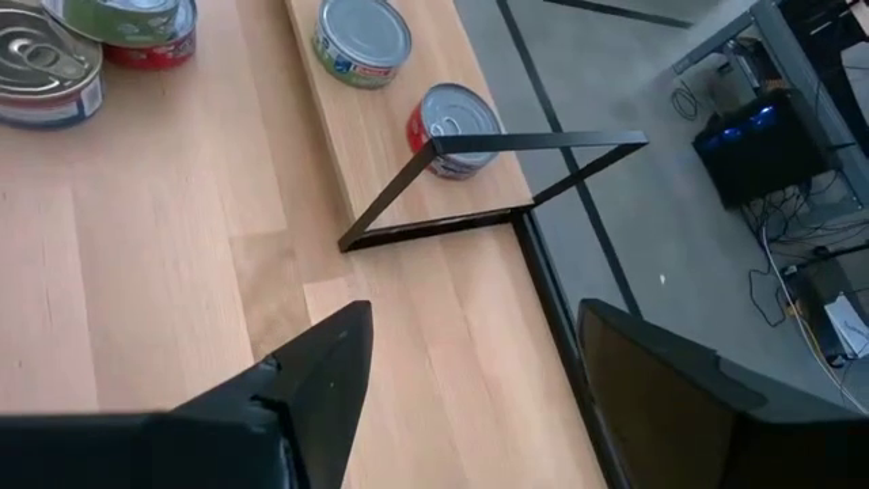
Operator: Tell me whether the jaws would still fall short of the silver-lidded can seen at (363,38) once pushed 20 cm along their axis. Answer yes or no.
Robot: Yes.
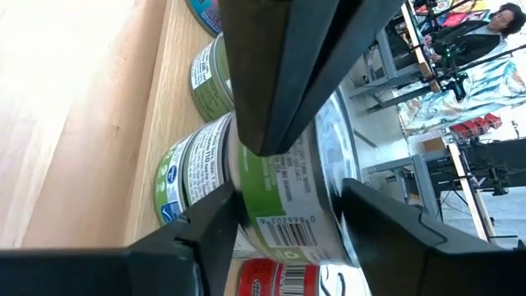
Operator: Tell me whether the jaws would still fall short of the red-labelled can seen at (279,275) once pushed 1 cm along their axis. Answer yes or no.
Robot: Yes.
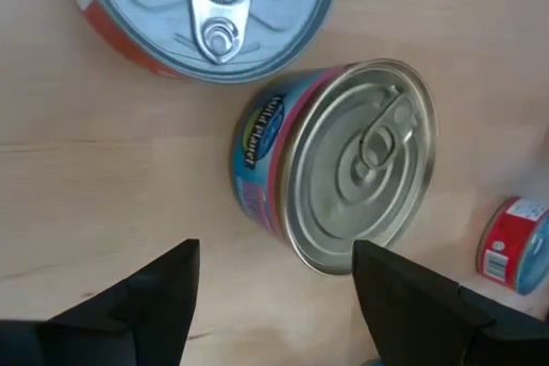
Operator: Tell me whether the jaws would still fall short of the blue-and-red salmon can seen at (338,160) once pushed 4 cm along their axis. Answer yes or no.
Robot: No.
